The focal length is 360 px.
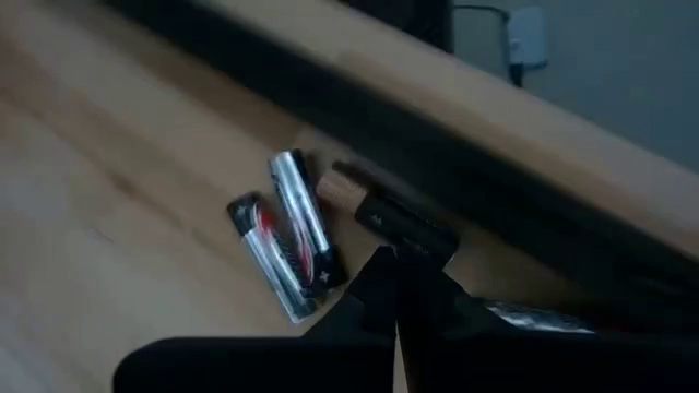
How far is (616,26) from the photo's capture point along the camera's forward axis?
102 mm

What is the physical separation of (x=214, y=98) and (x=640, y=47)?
0.14 metres

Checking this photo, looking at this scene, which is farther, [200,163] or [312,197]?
[200,163]

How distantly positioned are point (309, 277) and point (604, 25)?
11.7 centimetres

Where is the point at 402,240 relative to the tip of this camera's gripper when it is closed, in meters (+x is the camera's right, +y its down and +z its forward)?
(0.005, -0.005, 0.000)

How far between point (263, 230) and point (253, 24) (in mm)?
73

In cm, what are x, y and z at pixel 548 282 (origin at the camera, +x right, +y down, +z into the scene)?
(5.9, 2.5, 10.6)

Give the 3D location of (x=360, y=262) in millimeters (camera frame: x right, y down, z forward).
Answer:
(3, 22, 120)

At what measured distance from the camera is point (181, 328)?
148 mm

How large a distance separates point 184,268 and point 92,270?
5.2 cm

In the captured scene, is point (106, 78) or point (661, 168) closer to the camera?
point (661, 168)

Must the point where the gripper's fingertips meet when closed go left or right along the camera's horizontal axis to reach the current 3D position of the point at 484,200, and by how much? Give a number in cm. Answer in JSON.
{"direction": "right", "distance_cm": 2.5}

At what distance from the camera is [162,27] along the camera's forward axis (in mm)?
131

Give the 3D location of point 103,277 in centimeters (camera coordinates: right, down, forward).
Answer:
(-11.3, 3.7, 16.1)

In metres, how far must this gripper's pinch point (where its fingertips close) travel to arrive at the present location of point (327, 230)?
0.02

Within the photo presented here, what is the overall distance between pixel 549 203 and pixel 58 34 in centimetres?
22.0

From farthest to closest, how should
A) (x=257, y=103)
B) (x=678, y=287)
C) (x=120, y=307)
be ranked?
1. (x=120, y=307)
2. (x=257, y=103)
3. (x=678, y=287)

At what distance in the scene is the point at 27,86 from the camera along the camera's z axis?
174 mm

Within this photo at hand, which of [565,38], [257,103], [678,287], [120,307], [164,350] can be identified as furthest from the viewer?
[120,307]

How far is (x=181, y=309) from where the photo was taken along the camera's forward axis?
0.485ft

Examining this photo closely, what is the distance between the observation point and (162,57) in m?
0.15

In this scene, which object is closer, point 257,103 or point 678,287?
point 678,287

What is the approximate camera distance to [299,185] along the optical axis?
11.7 centimetres

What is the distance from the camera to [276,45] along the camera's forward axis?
115 millimetres

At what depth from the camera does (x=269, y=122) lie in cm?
13.5

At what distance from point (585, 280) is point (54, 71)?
23.2 cm

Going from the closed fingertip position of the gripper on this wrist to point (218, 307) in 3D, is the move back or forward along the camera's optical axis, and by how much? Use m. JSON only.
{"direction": "forward", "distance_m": 0.033}
